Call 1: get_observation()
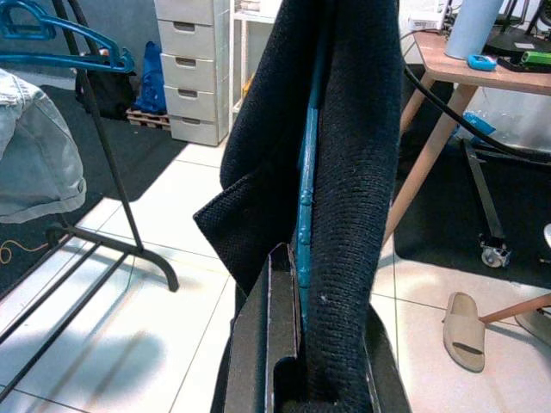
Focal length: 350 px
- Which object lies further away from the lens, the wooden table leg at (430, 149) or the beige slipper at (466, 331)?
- The beige slipper.
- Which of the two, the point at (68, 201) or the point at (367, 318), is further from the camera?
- The point at (68, 201).
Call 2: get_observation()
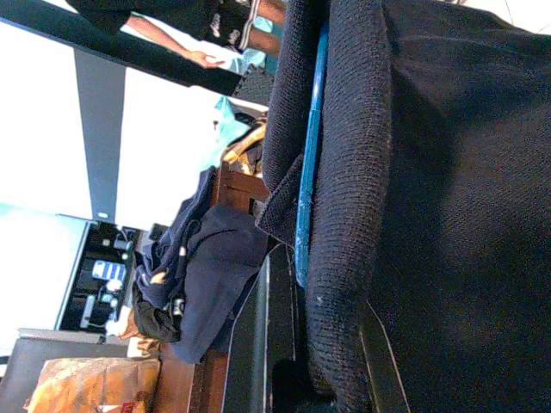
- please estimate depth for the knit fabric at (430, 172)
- Around 11.8 cm.
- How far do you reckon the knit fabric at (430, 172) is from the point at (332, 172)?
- Around 6.4 cm.
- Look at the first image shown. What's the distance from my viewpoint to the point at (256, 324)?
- Around 7.0 cm.
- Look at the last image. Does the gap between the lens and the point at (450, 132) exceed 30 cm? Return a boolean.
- False
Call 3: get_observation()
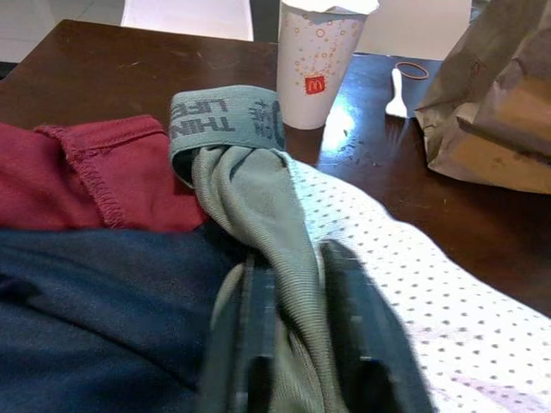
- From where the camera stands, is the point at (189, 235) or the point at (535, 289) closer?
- The point at (189, 235).
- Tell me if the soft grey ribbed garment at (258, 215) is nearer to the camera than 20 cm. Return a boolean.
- True
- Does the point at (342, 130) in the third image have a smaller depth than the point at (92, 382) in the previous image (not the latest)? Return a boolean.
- True
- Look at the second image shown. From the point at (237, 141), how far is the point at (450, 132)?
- Around 91.4 cm.
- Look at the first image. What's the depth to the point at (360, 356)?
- Around 6.3 cm.
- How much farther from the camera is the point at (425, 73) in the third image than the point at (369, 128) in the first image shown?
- 40.5 cm.
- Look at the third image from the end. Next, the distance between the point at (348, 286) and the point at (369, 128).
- Around 4.5 cm.
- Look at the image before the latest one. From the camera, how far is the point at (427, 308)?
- Around 10.4 cm.
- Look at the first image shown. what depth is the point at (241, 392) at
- Around 5.9 cm.
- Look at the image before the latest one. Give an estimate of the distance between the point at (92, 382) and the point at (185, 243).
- Around 42.0 cm.
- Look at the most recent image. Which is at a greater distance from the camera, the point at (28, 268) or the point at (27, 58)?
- The point at (27, 58).
